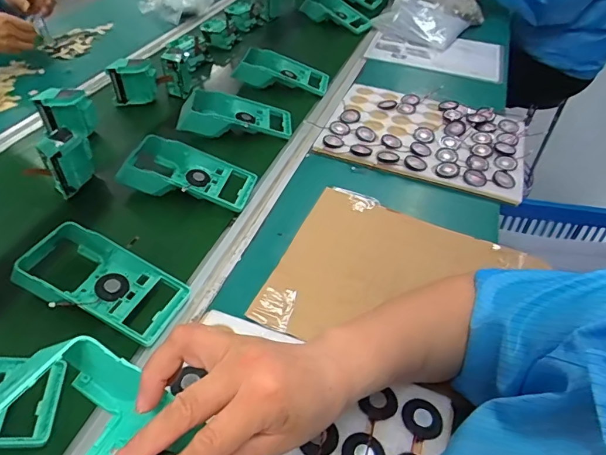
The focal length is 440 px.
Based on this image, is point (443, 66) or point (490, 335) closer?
point (490, 335)

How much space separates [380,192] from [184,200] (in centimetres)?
30.6

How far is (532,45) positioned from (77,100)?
4.157ft

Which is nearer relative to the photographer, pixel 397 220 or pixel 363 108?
pixel 397 220

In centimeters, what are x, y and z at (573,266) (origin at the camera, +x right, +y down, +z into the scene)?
(64.7, 9.3, 104.2)

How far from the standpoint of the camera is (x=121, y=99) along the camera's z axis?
833 mm

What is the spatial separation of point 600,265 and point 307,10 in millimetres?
1012

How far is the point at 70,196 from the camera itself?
632mm

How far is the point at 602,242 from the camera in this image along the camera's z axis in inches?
39.78

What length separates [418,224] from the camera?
1.970ft

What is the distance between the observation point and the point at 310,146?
74.0cm

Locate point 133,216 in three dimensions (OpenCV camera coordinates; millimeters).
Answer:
(-252, -17, 646)

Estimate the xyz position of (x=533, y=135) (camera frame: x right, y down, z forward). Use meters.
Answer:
(0.969, -0.386, 1.833)

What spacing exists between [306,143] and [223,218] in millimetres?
219

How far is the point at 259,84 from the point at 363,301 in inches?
22.66

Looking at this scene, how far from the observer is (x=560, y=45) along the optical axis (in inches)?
53.11

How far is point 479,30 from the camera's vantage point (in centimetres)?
119.2

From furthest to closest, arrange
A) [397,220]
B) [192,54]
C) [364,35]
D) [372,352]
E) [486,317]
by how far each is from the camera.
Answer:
[364,35]
[192,54]
[397,220]
[486,317]
[372,352]

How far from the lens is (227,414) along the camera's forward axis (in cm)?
22.9

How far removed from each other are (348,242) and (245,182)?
0.200m

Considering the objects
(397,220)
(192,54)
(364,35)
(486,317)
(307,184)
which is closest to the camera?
(486,317)

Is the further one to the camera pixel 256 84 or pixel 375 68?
pixel 375 68

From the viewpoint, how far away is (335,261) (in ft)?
1.771
